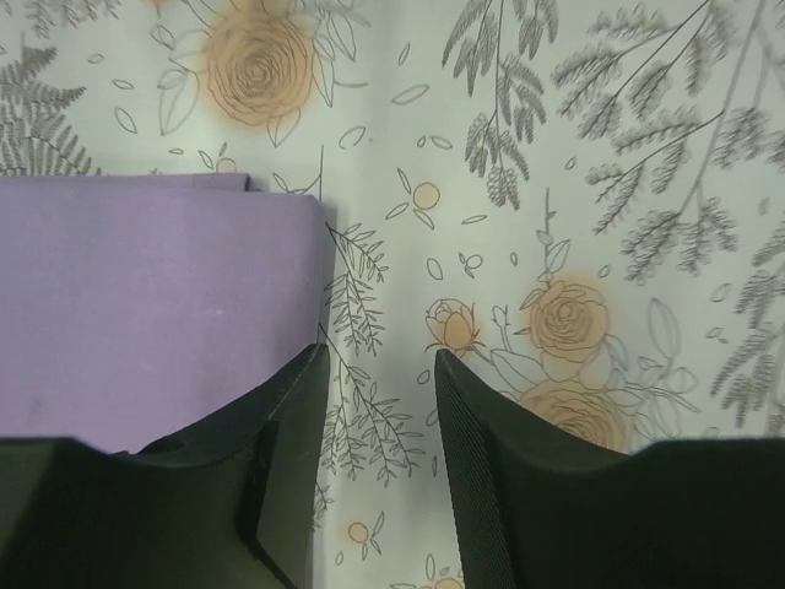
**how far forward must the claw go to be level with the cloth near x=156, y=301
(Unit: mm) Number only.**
28

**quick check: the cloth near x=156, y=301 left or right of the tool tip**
left

